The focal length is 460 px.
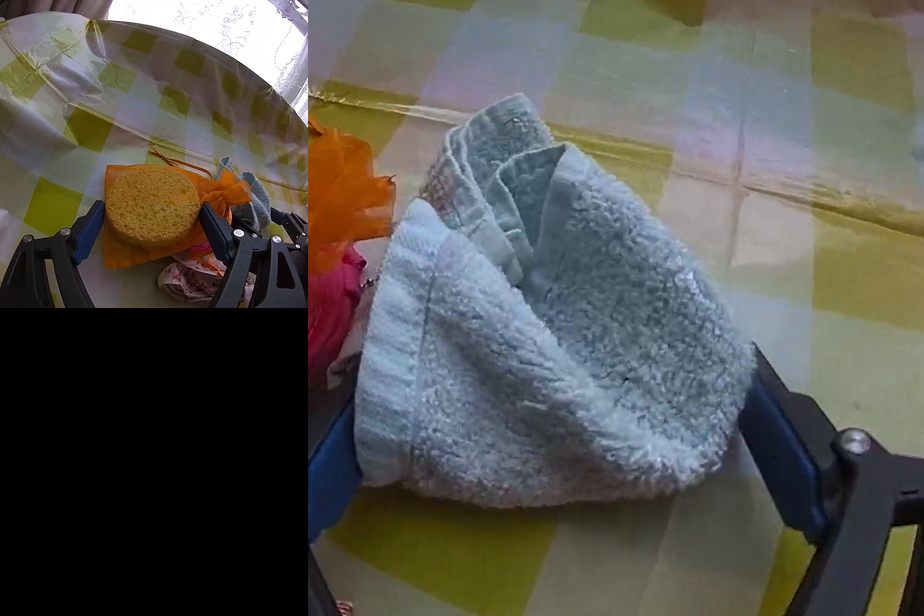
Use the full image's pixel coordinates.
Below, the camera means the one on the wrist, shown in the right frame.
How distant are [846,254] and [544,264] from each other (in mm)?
107

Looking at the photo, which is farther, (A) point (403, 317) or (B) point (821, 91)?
(B) point (821, 91)

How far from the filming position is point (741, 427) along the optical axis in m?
0.108

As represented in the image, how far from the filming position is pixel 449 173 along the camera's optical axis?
103 millimetres

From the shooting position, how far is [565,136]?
0.165 m

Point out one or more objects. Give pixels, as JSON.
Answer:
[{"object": "folded pale blue towel", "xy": [558, 323]}]

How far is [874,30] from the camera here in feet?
0.599

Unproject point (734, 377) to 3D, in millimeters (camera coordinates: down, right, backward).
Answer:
(16, 26, -99)

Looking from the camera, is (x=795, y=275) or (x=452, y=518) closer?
(x=452, y=518)

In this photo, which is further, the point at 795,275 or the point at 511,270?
the point at 795,275

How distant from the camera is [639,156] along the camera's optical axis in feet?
0.531

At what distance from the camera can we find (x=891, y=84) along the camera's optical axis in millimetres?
176

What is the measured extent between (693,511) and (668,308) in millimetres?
54

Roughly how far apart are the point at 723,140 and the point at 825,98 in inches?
2.33

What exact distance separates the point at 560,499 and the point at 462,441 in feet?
0.084

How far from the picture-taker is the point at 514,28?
183 millimetres

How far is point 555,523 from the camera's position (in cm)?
10.6

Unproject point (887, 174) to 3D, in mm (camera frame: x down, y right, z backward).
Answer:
(-49, 114, -163)
